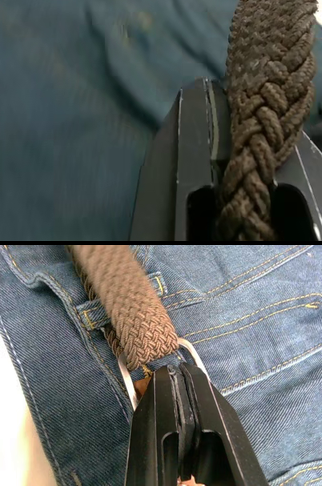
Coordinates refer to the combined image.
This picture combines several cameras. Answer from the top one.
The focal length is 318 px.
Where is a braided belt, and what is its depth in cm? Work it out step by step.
Pixel: (272, 84)
Edges: (228, 96), (312, 103)
Size in pixels = √((312 − 228)² + (103 − 96)²) = 84 px
Real size ≈ 1.8 cm
Depth = focal length × real size / size in pixels = 318 × 1.8 / 84 = 6.8 cm
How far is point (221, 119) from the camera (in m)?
0.07
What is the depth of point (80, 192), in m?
0.15
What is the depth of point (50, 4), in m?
0.24
